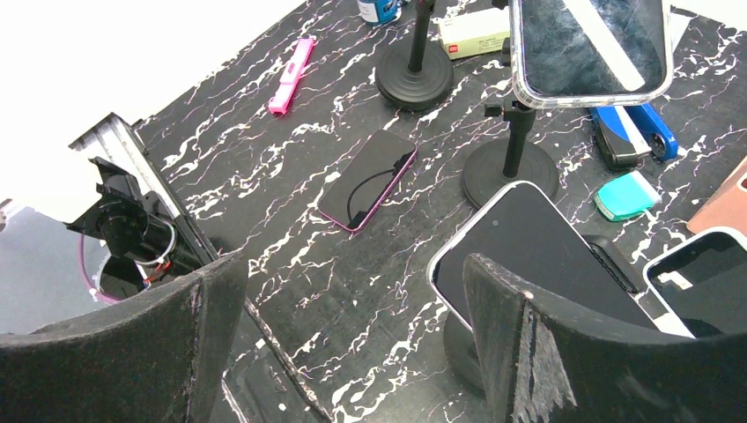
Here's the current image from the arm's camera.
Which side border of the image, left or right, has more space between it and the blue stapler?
left
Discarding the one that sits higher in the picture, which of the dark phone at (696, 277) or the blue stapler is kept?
the dark phone
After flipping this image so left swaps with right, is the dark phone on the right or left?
left
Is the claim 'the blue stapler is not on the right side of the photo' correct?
no
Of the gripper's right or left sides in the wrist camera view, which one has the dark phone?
right
